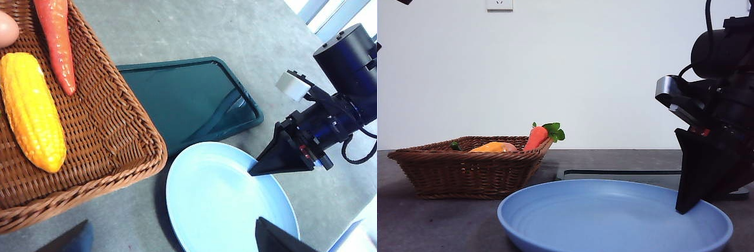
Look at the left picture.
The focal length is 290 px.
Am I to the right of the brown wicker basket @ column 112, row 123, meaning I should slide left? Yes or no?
yes
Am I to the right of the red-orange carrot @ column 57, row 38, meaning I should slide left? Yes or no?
yes
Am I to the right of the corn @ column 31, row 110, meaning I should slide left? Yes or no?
yes
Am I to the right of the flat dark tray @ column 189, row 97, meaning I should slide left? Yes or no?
no
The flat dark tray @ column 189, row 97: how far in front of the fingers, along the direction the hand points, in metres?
Looks like 0.385 metres.
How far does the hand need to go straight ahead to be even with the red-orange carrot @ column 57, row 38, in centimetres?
27.4 centimetres forward.
